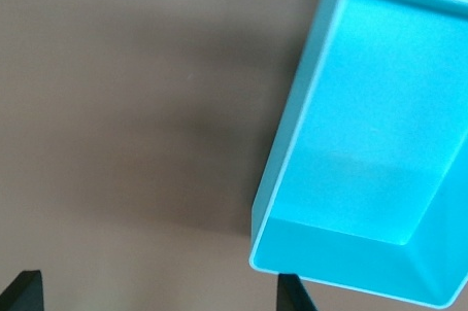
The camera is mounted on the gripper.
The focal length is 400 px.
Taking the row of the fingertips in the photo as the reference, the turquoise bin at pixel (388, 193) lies above it.
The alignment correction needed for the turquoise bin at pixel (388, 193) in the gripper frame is 26.7 centimetres to the right and 5.0 centimetres down.
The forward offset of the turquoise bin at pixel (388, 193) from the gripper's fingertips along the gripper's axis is 33.8 centimetres.
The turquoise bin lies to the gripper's right.
